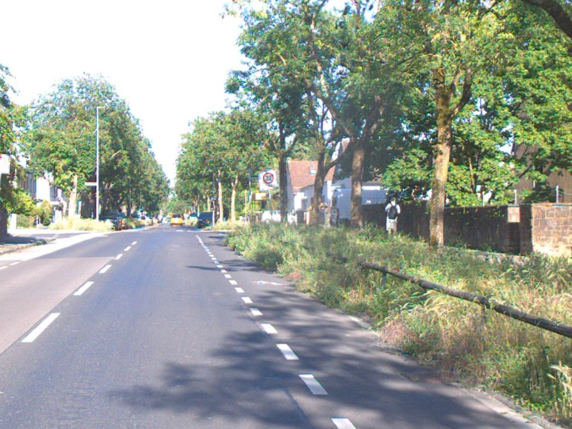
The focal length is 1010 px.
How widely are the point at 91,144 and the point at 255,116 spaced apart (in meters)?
30.1

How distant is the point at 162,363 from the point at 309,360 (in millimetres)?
1458

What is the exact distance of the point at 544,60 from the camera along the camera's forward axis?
41350 millimetres

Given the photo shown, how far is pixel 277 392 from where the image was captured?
819 cm

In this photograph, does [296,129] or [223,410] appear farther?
[296,129]

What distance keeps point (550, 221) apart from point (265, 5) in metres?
9.74

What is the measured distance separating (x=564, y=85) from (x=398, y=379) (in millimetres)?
36778

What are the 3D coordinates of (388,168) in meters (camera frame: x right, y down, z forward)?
(4.18, -1.80, 42.21)

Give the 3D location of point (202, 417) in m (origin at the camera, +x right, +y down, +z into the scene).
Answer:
(-0.59, 1.36, 7.11)

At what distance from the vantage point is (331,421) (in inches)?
281

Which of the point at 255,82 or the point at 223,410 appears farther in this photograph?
the point at 255,82

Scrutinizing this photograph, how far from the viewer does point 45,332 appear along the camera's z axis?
1150 cm

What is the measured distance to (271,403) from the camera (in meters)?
7.79

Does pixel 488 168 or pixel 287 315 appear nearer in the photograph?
pixel 287 315

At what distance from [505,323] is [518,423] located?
2.28m

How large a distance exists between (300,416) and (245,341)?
395cm

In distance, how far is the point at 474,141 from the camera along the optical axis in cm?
4165

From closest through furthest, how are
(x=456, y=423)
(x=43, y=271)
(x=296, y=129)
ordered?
(x=456, y=423) < (x=43, y=271) < (x=296, y=129)

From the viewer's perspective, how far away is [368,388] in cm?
848

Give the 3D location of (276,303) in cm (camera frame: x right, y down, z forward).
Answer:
(-15, 133, 1598)

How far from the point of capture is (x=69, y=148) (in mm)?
71942

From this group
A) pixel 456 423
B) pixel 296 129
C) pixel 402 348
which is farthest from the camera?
pixel 296 129

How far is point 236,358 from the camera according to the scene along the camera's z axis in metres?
9.93
